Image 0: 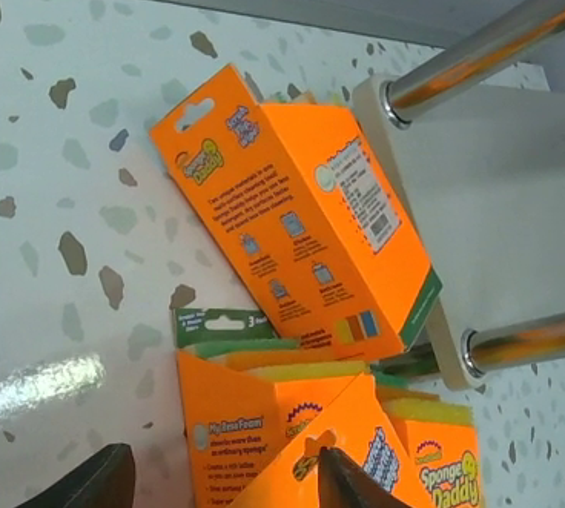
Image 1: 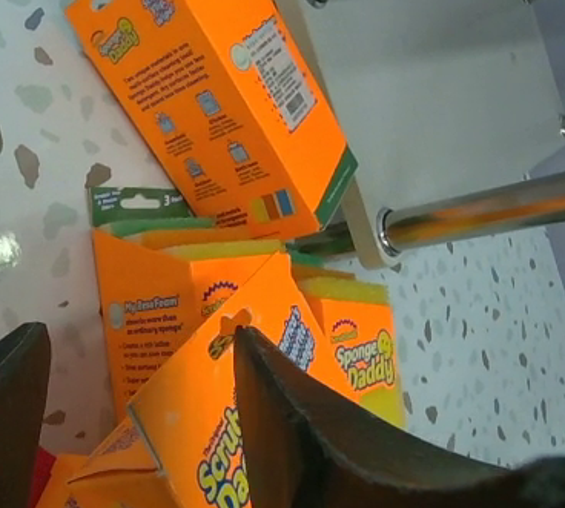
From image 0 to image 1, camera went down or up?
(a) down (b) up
a
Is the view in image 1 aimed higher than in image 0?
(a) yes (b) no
b
